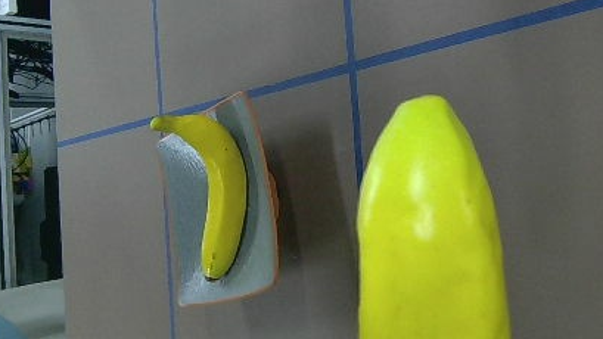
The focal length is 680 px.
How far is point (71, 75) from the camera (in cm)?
120.1
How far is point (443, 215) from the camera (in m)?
0.151
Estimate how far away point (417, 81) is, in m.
0.623
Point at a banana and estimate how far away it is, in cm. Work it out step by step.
Pixel: (196, 130)
Edge pixels: (187, 115), (236, 254)
Apparent size = √((236 - 187)² + (254 - 115)²) = 147 px
Actual size ≈ 16.1 cm
Depth = focal length · actual size / apparent size = 680 · 16.1 / 147 = 74.5 cm
